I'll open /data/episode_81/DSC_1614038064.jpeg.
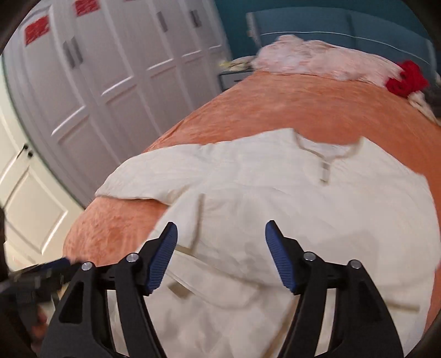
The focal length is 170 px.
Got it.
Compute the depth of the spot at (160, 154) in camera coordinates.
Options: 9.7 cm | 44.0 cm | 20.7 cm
44.0 cm
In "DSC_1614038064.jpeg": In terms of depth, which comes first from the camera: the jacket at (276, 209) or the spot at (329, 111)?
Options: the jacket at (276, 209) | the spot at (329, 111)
the jacket at (276, 209)
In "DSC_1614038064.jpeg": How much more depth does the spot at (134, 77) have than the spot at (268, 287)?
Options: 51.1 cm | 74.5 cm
74.5 cm
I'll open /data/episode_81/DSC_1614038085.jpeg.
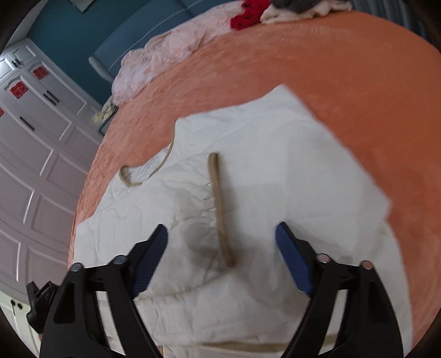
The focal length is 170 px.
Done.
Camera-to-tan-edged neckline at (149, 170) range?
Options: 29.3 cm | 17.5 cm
29.3 cm
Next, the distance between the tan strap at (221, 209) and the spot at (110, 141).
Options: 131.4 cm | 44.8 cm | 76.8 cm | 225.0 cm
76.8 cm
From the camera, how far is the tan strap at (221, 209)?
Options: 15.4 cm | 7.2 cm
15.4 cm
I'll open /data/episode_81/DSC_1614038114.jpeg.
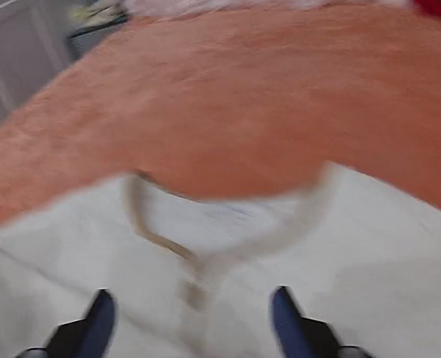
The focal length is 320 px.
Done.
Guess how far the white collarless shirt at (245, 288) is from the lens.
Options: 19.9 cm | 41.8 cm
19.9 cm
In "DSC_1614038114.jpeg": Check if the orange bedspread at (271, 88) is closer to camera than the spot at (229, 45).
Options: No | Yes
Yes
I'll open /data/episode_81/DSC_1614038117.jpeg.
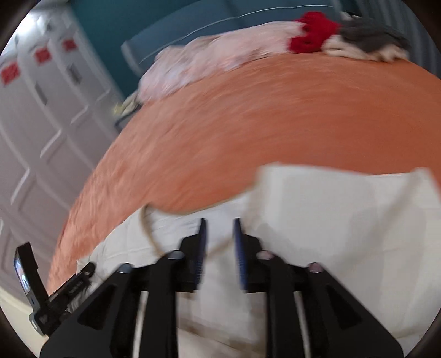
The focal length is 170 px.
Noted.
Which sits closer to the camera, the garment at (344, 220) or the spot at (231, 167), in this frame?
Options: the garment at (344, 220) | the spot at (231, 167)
the garment at (344, 220)
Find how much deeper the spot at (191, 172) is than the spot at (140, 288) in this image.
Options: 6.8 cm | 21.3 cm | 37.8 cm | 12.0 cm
21.3 cm
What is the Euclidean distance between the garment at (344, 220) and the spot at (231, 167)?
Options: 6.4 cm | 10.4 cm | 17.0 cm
17.0 cm
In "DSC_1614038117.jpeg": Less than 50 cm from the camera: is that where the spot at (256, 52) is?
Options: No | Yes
No
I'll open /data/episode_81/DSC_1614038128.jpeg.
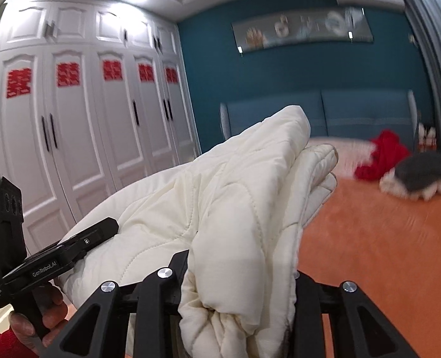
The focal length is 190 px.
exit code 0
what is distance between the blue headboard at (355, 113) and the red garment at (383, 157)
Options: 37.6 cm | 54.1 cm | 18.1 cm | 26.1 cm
54.1 cm
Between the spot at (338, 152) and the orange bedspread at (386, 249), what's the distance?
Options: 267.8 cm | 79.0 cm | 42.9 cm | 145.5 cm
79.0 cm
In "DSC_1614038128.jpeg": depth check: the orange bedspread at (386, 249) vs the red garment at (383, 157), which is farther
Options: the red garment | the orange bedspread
the red garment
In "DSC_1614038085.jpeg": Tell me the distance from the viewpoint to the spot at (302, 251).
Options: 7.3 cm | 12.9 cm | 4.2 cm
7.3 cm
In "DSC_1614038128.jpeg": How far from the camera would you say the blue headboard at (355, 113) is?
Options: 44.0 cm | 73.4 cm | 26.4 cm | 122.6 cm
122.6 cm
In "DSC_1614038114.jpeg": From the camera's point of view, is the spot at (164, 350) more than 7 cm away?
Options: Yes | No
Yes
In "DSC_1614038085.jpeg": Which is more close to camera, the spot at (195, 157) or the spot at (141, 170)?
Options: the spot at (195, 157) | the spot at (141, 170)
the spot at (195, 157)
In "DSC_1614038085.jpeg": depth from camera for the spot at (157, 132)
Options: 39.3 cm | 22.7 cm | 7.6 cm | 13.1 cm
39.3 cm
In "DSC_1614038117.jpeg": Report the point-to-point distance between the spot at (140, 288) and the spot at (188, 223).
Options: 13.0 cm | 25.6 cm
13.0 cm
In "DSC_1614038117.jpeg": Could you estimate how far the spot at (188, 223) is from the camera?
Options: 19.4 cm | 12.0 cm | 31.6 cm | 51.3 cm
19.4 cm
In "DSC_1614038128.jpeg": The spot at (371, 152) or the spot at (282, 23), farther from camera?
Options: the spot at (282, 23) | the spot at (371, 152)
the spot at (282, 23)
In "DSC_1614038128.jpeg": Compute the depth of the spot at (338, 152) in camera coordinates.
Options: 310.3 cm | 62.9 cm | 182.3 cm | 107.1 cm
107.1 cm
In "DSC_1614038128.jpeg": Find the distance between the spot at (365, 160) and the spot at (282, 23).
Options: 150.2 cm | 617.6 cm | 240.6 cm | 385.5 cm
150.2 cm
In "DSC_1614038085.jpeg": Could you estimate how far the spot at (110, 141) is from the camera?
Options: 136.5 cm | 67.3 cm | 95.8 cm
67.3 cm
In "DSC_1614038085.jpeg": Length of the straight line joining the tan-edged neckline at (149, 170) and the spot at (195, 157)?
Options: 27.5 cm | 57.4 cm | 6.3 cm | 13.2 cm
13.2 cm
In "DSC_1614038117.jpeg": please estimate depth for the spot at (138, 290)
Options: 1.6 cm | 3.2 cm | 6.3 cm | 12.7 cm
6.3 cm
